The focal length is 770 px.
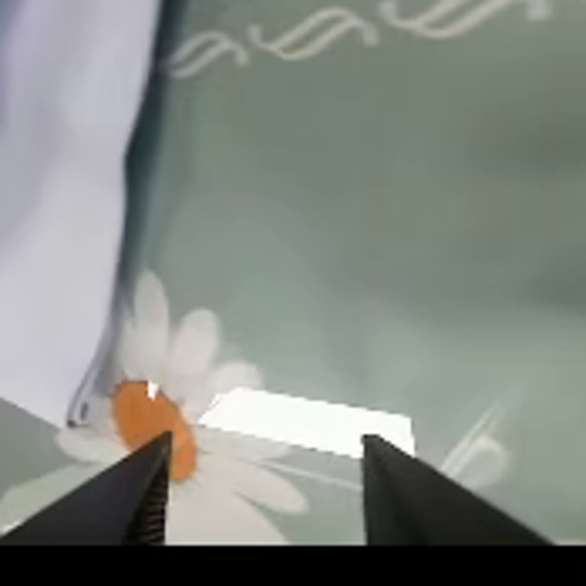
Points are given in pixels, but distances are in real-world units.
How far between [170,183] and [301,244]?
0.05 m

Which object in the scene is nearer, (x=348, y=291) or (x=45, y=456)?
(x=348, y=291)

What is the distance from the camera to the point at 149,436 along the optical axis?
0.27 m

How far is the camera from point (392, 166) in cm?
17.9

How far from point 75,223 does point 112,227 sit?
17 millimetres

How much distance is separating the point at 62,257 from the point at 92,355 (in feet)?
0.12

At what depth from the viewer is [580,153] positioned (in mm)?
154

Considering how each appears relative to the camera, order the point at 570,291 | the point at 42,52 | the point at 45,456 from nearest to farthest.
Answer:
the point at 570,291
the point at 42,52
the point at 45,456

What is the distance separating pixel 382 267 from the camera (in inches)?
7.56

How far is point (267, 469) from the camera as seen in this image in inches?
9.81

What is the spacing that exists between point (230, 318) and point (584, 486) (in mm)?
106

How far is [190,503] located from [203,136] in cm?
14.2

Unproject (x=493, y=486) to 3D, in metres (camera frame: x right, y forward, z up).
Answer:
(0.051, 0.198, -0.049)

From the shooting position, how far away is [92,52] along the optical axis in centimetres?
21.5

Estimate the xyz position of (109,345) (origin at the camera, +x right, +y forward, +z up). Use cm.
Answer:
(-6.5, 27.0, -1.8)

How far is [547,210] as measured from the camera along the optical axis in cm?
16.2

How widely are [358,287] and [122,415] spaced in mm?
118

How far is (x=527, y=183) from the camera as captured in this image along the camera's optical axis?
16.2 cm

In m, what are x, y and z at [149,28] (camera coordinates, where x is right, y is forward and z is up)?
(-0.037, 0.201, 0.069)

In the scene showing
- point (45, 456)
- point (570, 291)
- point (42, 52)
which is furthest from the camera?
point (45, 456)

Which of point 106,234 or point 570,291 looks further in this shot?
point 106,234

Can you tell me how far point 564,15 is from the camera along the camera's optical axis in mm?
147
